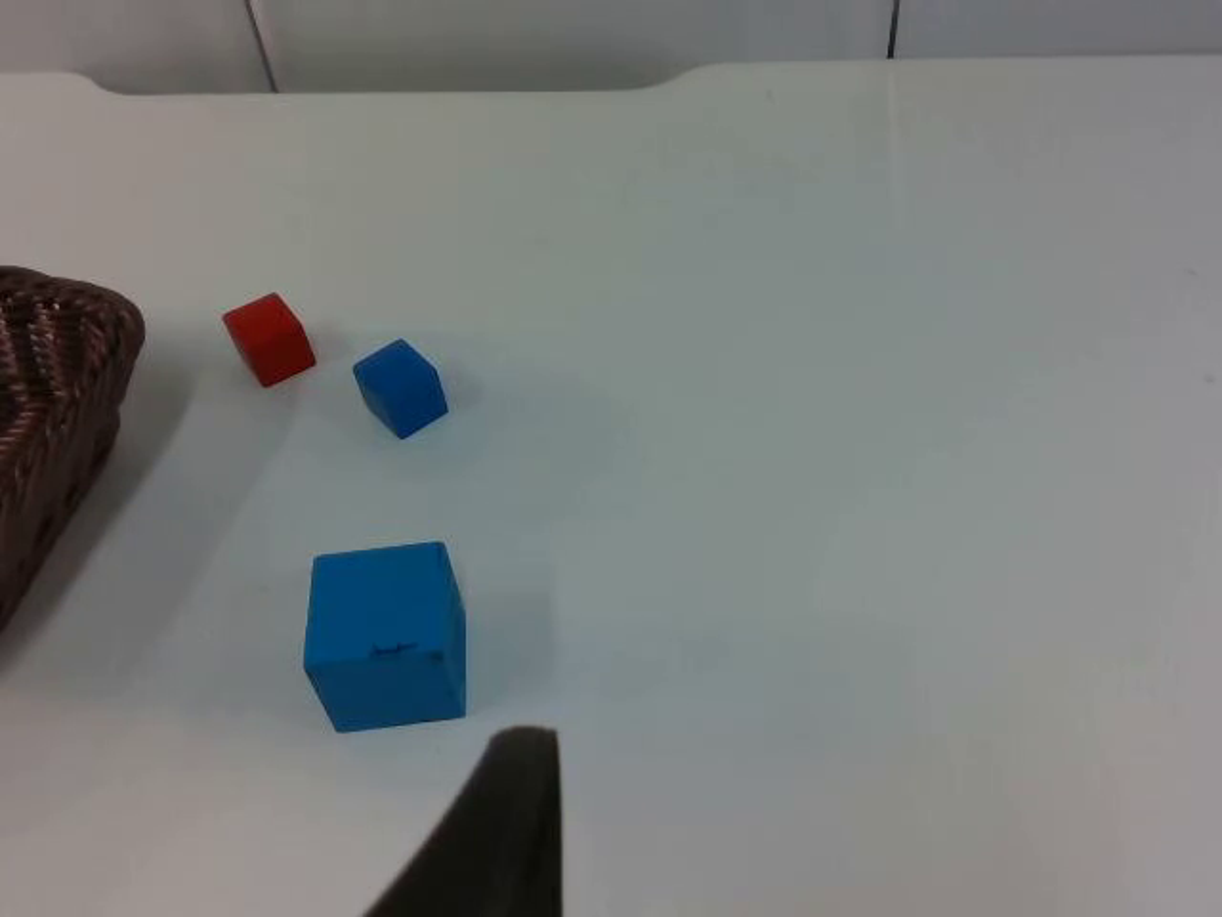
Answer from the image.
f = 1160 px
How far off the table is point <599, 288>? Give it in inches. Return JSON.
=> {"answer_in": 0.0}
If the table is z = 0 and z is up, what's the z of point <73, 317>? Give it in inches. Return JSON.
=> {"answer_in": 2.6}
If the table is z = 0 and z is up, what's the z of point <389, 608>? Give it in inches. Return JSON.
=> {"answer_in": 1.9}
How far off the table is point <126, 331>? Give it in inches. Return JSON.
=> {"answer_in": 2.4}
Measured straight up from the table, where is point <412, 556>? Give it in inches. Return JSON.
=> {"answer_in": 1.9}
